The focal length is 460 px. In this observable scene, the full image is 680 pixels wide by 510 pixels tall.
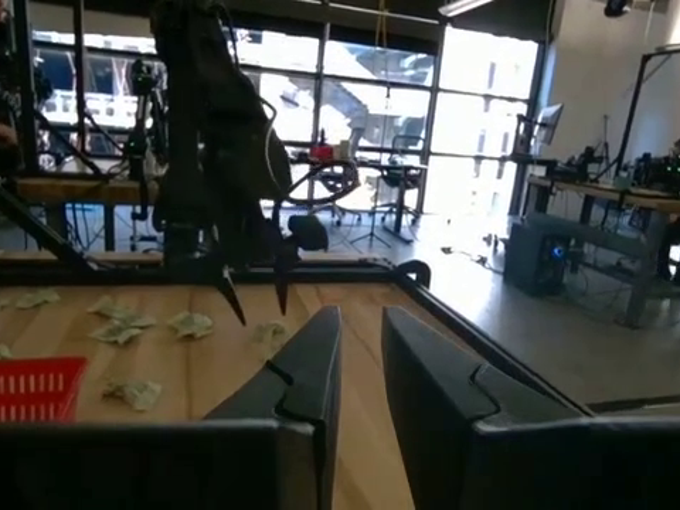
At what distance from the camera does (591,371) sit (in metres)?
2.461

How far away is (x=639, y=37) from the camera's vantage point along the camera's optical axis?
3.977m

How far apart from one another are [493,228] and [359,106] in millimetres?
1756

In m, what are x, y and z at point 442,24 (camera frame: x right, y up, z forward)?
(0.981, 2.207, 4.425)

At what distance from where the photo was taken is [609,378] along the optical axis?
7.866 ft

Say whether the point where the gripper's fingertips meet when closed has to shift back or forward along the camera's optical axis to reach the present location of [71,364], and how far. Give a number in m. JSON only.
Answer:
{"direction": "forward", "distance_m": 0.267}

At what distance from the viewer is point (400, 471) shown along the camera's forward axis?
0.372 metres

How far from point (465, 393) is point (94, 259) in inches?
29.41

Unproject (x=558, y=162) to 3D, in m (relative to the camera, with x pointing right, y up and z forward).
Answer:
(1.765, 0.751, 3.760)

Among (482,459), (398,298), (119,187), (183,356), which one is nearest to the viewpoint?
(482,459)

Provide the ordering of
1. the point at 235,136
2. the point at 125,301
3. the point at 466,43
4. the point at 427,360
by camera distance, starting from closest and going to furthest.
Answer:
the point at 427,360 < the point at 235,136 < the point at 125,301 < the point at 466,43

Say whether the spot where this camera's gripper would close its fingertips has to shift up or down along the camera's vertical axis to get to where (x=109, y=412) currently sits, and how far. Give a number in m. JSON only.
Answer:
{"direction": "down", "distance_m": 0.122}

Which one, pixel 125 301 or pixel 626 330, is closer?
pixel 125 301

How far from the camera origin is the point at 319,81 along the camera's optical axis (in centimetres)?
433.2

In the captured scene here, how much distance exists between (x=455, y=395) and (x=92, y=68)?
164.65 inches

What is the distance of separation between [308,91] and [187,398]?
4251 millimetres

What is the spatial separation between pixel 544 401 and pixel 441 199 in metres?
4.857

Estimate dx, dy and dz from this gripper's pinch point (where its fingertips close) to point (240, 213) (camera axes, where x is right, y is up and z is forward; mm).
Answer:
(-110, 61, 363)

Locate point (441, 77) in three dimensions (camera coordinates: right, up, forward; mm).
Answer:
(991, 1747, 4546)

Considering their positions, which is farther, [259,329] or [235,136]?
[259,329]

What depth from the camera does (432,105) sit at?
457.3 cm

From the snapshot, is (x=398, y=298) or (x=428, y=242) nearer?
(x=398, y=298)

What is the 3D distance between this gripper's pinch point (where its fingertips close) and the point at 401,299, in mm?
638

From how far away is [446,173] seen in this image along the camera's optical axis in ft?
15.511

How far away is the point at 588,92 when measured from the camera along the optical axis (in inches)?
166.52

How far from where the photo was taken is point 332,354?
0.080m

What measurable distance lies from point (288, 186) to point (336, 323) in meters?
0.385
